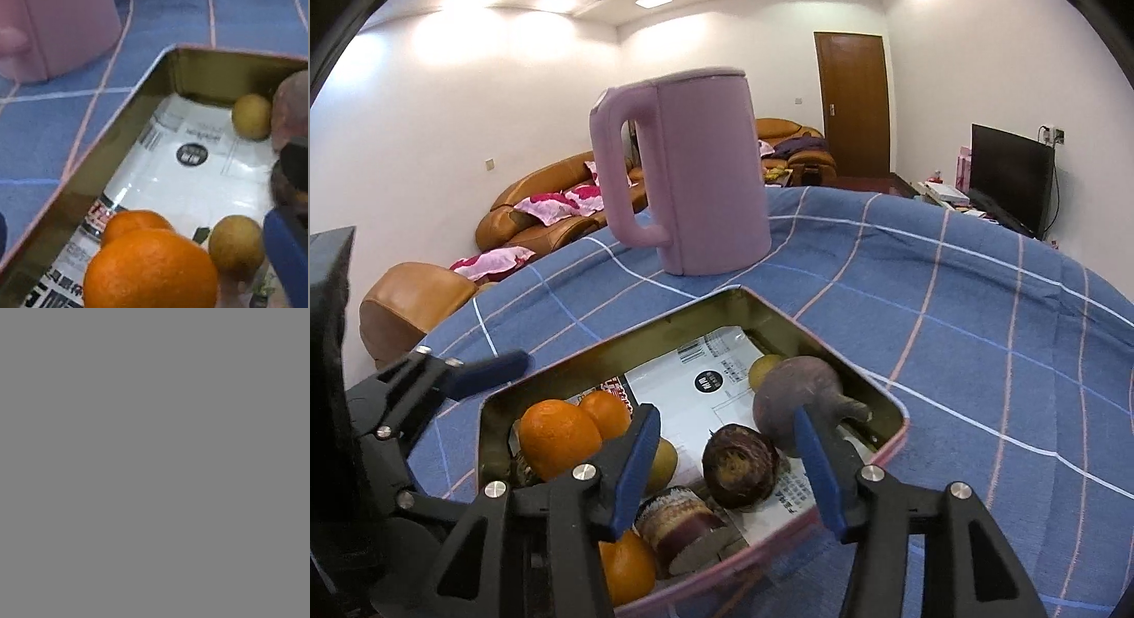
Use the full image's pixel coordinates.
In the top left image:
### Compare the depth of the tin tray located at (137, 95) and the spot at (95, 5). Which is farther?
The spot at (95, 5) is more distant.

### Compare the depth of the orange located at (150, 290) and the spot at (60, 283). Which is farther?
The spot at (60, 283) is more distant.

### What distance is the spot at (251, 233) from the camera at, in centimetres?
It's about 15 centimetres away.

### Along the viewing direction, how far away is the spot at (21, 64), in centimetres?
Approximately 29 centimetres.

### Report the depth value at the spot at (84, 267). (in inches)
The camera is 7 inches from the spot at (84, 267).

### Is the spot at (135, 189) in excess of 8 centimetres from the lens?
yes

